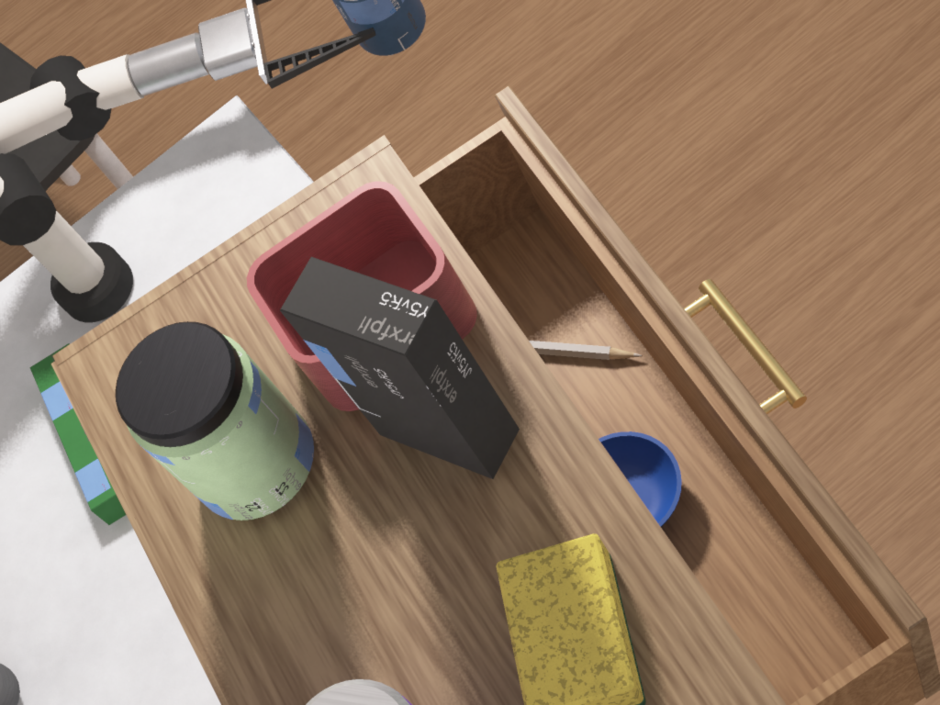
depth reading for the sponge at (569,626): 990 millimetres
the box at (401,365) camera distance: 962 millimetres
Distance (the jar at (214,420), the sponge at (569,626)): 230 millimetres
